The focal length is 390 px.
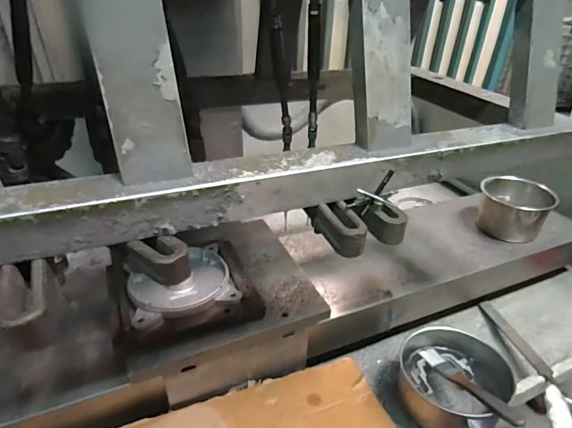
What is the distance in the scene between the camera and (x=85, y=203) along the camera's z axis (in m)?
0.30

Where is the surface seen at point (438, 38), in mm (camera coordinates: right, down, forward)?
(275, -309, 704)

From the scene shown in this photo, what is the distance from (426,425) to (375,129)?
15.32 inches

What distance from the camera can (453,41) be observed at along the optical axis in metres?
0.71

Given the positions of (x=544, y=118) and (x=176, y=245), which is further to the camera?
(x=544, y=118)

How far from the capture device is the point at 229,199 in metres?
0.35

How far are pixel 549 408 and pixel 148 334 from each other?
1.604 ft

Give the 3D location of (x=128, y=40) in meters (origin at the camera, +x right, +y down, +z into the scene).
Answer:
(-0.115, -0.127, 0.310)

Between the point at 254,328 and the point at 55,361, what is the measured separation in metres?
0.27

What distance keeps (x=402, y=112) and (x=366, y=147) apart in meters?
0.06

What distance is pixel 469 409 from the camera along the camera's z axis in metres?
0.50

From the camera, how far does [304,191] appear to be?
377 mm

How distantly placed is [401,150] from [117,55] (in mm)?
276

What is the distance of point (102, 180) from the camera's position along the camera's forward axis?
33.3cm

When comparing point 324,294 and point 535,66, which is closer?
point 535,66

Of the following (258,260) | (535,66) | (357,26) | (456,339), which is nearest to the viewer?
(357,26)

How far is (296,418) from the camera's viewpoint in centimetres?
50.9

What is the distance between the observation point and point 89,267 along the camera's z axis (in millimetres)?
893

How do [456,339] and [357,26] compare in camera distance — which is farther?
[456,339]

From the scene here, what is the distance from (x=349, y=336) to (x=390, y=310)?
0.286ft

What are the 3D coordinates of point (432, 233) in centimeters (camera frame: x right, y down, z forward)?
(31.7, 4.6, 81.7)

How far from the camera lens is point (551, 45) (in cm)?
47.5

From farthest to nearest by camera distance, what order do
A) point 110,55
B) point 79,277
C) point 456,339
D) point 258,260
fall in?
point 79,277
point 258,260
point 456,339
point 110,55
